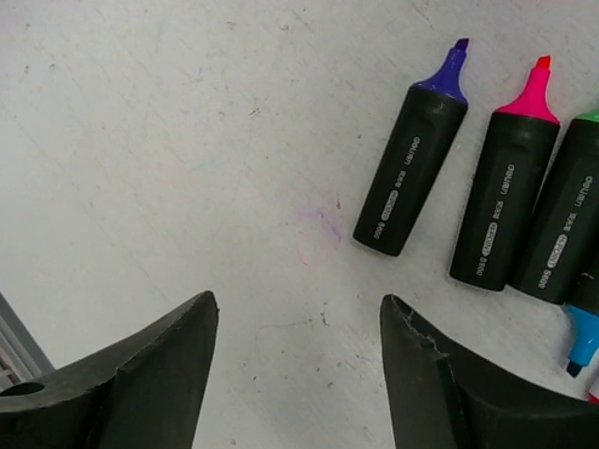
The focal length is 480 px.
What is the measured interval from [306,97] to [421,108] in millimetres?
62

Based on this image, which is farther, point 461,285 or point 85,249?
point 85,249

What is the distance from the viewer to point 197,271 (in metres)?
0.262

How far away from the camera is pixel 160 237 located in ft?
0.890

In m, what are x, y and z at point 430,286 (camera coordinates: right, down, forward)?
(0.061, 0.029, 0.218)

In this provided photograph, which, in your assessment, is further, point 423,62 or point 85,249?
point 85,249

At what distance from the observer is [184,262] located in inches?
10.45

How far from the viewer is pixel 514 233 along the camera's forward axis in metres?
0.194

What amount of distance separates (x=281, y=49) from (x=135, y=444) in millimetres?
210

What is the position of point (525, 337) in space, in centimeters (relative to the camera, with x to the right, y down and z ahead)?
(10.0, 5.0, 20.3)

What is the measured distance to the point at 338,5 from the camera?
0.781 ft

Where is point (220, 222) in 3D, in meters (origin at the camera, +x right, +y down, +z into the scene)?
(-0.042, -0.001, 0.258)

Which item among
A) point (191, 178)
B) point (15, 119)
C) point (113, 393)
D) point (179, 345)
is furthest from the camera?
point (15, 119)

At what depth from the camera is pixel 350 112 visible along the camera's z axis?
0.234 meters

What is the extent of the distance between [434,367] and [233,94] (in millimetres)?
204

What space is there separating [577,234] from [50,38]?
31.4 cm

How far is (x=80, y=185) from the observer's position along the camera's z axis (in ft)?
0.961

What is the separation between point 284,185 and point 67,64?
163 millimetres

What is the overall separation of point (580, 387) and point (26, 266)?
1.047 ft

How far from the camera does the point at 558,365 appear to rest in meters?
0.197

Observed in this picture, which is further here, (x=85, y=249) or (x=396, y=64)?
(x=85, y=249)

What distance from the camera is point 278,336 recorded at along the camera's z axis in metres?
0.244

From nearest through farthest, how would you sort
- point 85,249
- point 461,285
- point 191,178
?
point 461,285 < point 191,178 < point 85,249
